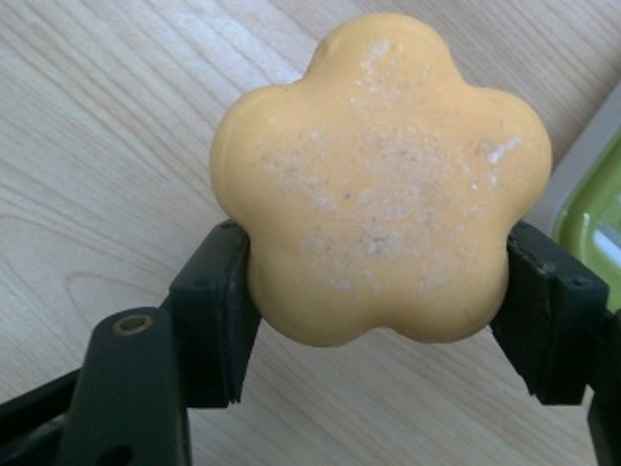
Q1. Let me know whether the point at (493, 255) is farther from the camera than 90 mm. Answer yes or no.
A1. no

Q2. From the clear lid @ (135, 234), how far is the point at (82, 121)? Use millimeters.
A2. no clear lid in view

Q3. Point to a yellow flower-shaped soap, then give the depth in millimeters.
A3. (379, 179), 70 mm

